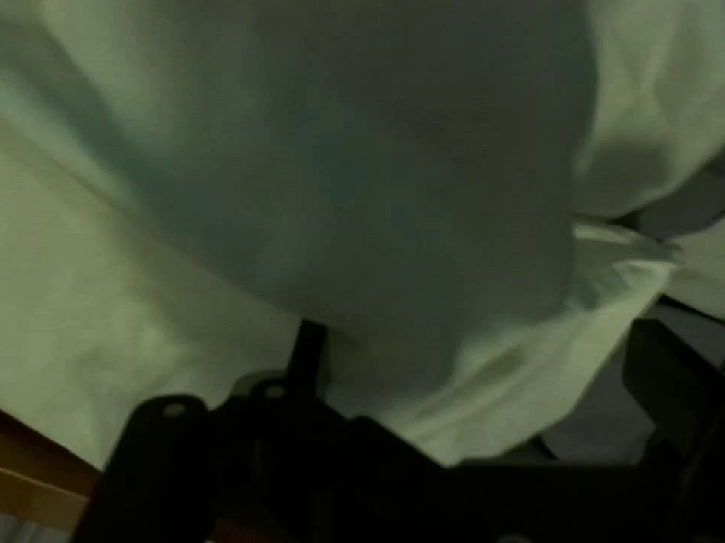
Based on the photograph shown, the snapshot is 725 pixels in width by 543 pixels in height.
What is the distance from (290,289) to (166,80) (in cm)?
6.6

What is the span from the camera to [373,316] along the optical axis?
0.559 ft

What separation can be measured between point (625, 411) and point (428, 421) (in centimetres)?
15.8

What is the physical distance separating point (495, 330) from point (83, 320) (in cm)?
14.7

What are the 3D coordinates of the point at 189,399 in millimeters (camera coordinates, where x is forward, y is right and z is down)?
(110, -34, 25)

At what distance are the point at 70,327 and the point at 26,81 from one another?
0.361ft

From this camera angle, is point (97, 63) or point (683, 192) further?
point (683, 192)

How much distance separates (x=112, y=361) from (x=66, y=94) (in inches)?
4.25

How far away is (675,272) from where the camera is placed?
28.3 cm

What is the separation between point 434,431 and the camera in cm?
20.8

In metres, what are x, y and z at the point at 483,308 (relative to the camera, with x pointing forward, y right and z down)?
(0.173, 0.038, 0.012)

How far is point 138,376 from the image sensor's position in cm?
20.0

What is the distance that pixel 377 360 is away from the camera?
17.8 cm

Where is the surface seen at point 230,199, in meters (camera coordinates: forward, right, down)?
(0.151, -0.036, -0.020)

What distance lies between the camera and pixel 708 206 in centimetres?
24.9

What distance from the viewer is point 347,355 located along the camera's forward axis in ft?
0.58

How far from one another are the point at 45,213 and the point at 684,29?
209mm

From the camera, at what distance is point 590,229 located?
0.21 meters

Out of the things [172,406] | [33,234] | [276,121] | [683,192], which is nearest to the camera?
[172,406]

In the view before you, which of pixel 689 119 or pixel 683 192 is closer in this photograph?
pixel 689 119

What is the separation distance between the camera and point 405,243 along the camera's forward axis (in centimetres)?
16.0

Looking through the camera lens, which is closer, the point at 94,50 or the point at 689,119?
the point at 94,50

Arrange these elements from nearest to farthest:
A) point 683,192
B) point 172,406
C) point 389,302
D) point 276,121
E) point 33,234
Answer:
point 172,406, point 276,121, point 389,302, point 33,234, point 683,192
